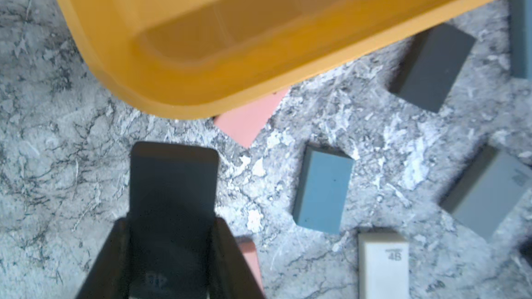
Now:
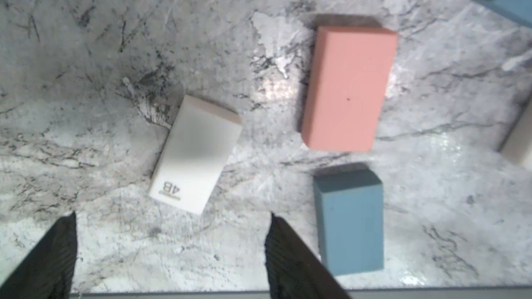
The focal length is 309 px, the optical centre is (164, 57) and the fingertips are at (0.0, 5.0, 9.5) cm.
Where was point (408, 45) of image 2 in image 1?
[271, 248]
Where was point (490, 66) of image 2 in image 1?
[325, 250]
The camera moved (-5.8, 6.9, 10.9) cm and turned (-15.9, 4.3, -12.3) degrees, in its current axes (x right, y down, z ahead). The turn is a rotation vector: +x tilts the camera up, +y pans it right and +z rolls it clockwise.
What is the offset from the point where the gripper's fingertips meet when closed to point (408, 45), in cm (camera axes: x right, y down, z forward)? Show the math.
In image 1: (271, 248)
Lens distortion: small
With the camera's turn undone = (271, 248) rotated by (15.9, -4.3, 12.3) degrees = (206, 156)
Disparity in x = 206 - 408 = -202 px
Pixels from centre = 206 - 164 = 42 px
Depth = (focal length × move right - pixels from centre × move ahead) / disparity = (309 × (-5.8) - 42 × 10.9) / (-202) = (-1792.2 - 457.8) / (-202) = -2250 / (-202) = 11.1 cm
Right of the camera = (x - centre x) × depth / focal length = (408 - 164) × 11.1 / 309 = 8.8 cm
Down from the camera = (y - centre y) × depth / focal length = (45 - 57) × 11.1 / 309 = -0.4 cm
Offset = (right, down, depth) - fingertips = (8.8, -0.4, 11.1) - (0.0, 5.0, 9.5) = (8.8, -5.4, 1.6) cm
If I closed now, would that point be between the fingertips? no
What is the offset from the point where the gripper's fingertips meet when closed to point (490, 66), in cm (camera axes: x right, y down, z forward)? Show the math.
In image 1: (325, 250)
Lens distortion: small
With the camera's turn undone = (325, 250) rotated by (15.9, -4.3, 12.3) degrees = (250, 165)
Disparity in x = 250 - 490 = -240 px
Pixels from centre = 250 - 164 = 86 px
Depth = (focal length × move right - pixels from centre × move ahead) / disparity = (309 × (-5.8) - 86 × 10.9) / (-240) = (-1792.2 - 937.4) / (-240) = -2729.6 / (-240) = 11.4 cm
Right of the camera = (x - centre x) × depth / focal length = (490 - 164) × 11.4 / 309 = 12.0 cm
Down from the camera = (y - centre y) × depth / focal length = (66 - 57) × 11.4 / 309 = 0.3 cm
Offset = (right, down, depth) - fingertips = (12.0, 0.3, 11.4) - (0.0, 5.0, 9.5) = (12.0, -4.7, 1.9) cm
If I closed now, would that point be between the fingertips? no
